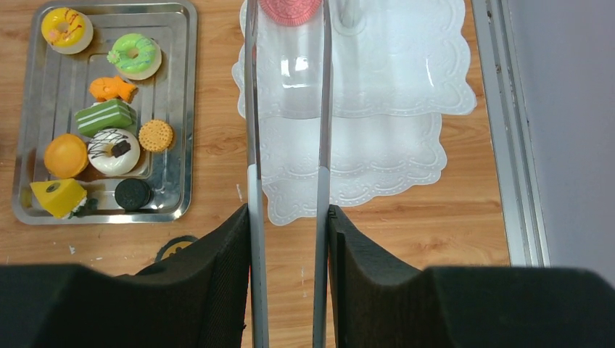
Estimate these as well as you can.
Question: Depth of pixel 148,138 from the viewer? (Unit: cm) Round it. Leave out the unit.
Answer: 45

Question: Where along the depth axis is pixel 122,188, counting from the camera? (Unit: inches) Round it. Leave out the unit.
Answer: 17

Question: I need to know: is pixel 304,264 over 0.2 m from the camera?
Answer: Yes.

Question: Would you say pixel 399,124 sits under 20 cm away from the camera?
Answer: No.

